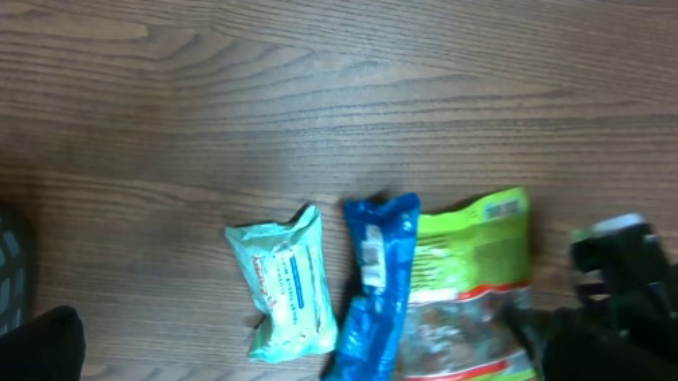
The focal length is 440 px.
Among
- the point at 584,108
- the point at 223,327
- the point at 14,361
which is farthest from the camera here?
the point at 584,108

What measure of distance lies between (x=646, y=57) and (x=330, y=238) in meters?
0.339

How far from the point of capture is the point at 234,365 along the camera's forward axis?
38.4cm

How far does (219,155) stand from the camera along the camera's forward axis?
1.158 ft

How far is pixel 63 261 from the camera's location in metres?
0.340

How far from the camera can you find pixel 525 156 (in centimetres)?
41.1

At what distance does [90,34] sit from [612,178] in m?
0.478

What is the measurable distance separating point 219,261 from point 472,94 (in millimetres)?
263

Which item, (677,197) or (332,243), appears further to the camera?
(677,197)

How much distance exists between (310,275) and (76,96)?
0.758 ft

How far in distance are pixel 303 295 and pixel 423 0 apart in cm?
26.3

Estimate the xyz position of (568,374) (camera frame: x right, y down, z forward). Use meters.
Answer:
(0.041, 0.033, 0.082)

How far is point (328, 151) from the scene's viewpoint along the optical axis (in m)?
0.372

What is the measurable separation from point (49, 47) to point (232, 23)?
0.141 meters

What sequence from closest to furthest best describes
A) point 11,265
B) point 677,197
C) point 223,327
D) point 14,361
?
point 14,361
point 11,265
point 223,327
point 677,197

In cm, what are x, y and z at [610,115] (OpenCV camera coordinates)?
(25.2, -7.1, 42.2)

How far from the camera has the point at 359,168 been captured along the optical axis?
1.246 ft

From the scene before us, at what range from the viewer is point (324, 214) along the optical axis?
38.0 cm

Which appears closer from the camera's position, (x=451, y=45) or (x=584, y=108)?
(x=451, y=45)

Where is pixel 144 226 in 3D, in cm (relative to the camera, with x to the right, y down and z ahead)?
(-16.0, 3.0, 34.9)

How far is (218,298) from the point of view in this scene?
372 millimetres

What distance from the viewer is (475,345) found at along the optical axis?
39.9 centimetres

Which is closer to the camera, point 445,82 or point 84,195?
point 84,195
